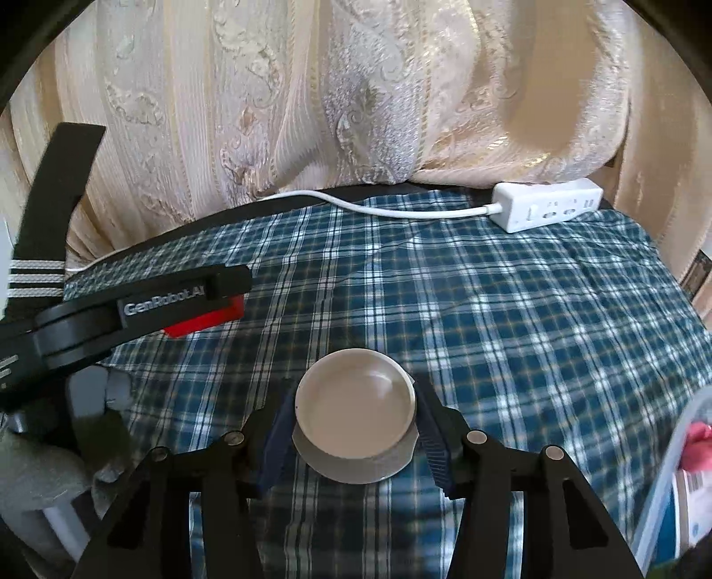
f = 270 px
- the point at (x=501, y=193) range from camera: 0.218 m.
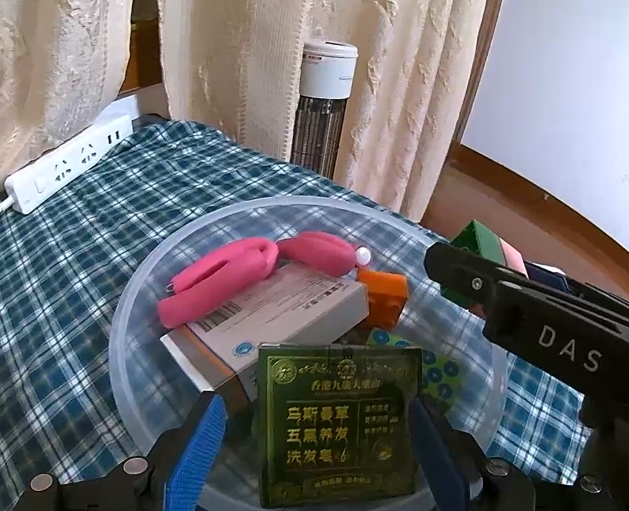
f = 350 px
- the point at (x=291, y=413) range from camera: 0.123 m.
